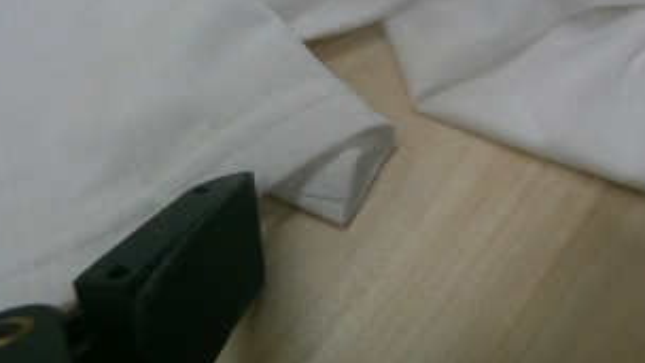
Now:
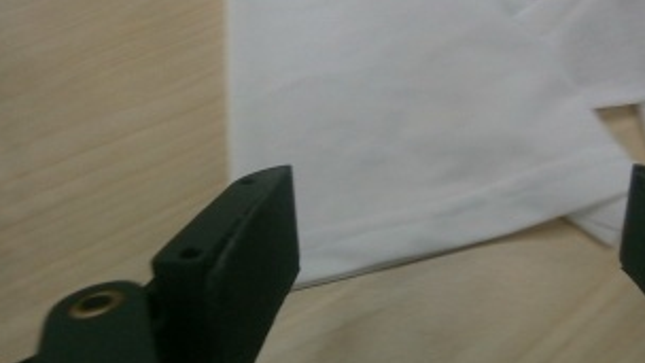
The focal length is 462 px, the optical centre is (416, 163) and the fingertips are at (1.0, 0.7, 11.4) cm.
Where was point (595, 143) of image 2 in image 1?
[297, 84]
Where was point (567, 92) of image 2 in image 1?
[255, 21]
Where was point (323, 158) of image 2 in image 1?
out of view
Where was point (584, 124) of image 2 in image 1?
[281, 60]
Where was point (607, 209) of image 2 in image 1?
[323, 173]
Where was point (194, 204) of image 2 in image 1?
out of view
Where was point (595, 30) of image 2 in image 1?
out of view
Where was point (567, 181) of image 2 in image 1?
[257, 145]
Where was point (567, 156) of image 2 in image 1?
[256, 110]
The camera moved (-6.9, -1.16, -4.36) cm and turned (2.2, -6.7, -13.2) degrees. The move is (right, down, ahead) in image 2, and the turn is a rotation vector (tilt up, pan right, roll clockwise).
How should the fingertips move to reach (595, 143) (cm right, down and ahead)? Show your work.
In image 1: (297, 84)
Lens distortion: small
With the camera's turn undone = (297, 84) rotated by (-2.2, 6.7, 13.2) degrees = (372, 85)
Disparity in x = 372 - 595 = -223 px
Pixels from centre = 372 - 416 = -44 px
Depth = (focal length * move right - pixels from centre * move ahead) / disparity = (462 * (-6.9) - (-44) * (-4.36)) / (-223) = (-3187.8 - 191.84) / (-223) = -3379.64 / (-223) = 15.2 cm
Right of the camera = (x - centre x) * depth / focal length = (595 - 416) * 15.2 / 462 = 5.9 cm
Down from the camera = (y - centre y) * depth / focal length = (143 - 163) * 15.2 / 462 = -0.7 cm
Offset = (right, down, depth) - fingertips = (5.9, -0.7, 15.2) - (1.0, 0.7, 11.4) = (4.9, -1.4, 3.8) cm
Between the fingers? no
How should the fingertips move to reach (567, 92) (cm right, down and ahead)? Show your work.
In image 1: (255, 21)
Lens distortion: small
With the camera's turn undone = (255, 21) rotated by (-2.2, 6.7, 13.2) degrees = (347, 18)
Disparity in x = 347 - 567 = -220 px
Pixels from centre = 347 - 416 = -69 px
Depth = (focal length * move right - pixels from centre * move ahead) / disparity = (462 * (-6.9) - (-69) * (-4.36)) / (-220) = (-3187.8 - 300.84) / (-220) = -3488.64 / (-220) = 15.9 cm
Right of the camera = (x - centre x) * depth / focal length = (567 - 416) * 15.9 / 462 = 5.2 cm
Down from the camera = (y - centre y) * depth / focal length = (92 - 163) * 15.9 / 462 = -2.4 cm
Offset = (right, down, depth) - fingertips = (5.2, -2.4, 15.9) - (1.0, 0.7, 11.4) = (4.2, -3.1, 4.5) cm
Between the fingers? no
